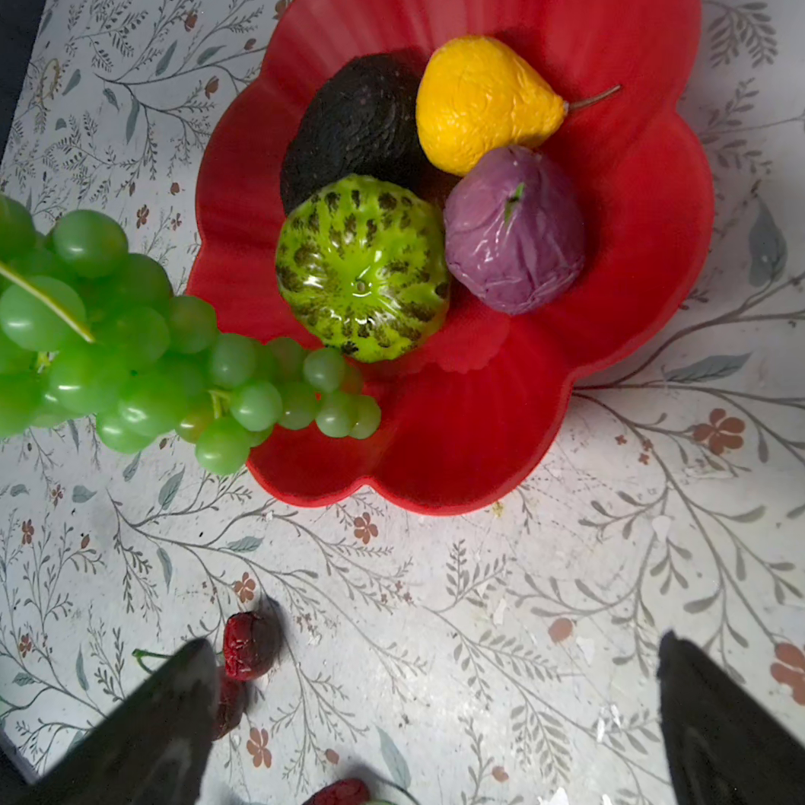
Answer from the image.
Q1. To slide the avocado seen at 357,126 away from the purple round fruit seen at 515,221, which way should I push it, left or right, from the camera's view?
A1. left

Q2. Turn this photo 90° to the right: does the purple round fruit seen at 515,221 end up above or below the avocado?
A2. below

